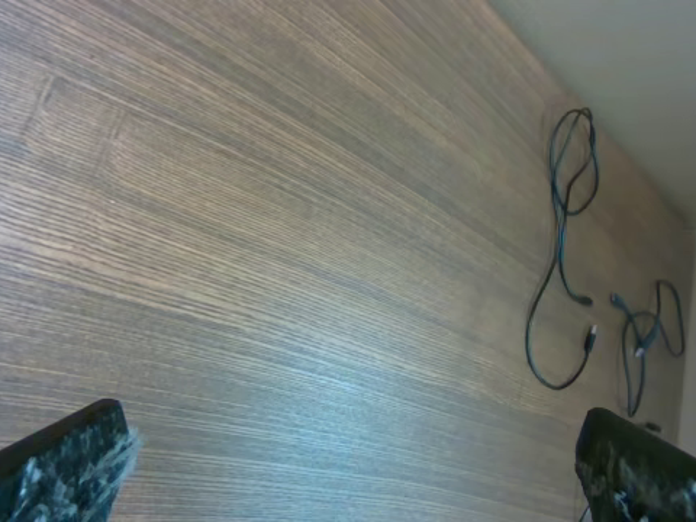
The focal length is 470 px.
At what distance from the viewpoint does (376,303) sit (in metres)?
0.38

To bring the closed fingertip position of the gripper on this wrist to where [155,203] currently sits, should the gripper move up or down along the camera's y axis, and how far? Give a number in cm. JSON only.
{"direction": "up", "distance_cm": 6.8}

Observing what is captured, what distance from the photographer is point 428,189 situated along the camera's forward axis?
416 mm

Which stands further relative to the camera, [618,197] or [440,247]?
[618,197]

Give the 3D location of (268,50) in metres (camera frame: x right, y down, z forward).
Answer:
(-0.054, -0.146, 0.326)

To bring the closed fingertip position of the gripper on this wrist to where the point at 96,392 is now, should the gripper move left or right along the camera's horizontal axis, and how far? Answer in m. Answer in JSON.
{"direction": "left", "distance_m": 0.138}

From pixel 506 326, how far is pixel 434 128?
21.4cm

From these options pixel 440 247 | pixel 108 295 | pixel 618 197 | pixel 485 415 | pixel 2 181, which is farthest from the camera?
pixel 618 197

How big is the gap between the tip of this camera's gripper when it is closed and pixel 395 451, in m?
0.32

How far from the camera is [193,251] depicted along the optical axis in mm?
291

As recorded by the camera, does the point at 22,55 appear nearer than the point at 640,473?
No

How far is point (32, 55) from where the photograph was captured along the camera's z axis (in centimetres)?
24.5

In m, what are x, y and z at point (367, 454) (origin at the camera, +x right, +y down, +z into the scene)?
(0.016, 0.152, 0.368)

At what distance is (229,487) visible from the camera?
11.83 inches

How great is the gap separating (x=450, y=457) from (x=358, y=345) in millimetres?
154

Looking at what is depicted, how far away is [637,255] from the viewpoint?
67.2cm

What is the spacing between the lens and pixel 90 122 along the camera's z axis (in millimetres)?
259

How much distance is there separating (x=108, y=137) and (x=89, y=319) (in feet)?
0.33

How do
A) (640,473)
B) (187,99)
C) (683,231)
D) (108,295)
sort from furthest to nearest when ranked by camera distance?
(683,231)
(187,99)
(108,295)
(640,473)

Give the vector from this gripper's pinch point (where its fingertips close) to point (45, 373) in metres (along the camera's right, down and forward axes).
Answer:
(-0.157, 0.024, 0.149)

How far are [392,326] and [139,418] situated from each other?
0.20m

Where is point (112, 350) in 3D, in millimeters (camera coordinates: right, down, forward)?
(-131, 50, 263)

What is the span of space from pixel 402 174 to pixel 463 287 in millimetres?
124

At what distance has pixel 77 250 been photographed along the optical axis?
0.25m

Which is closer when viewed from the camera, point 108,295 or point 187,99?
point 108,295

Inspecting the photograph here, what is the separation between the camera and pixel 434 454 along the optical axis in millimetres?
412

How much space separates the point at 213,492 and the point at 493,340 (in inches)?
11.61
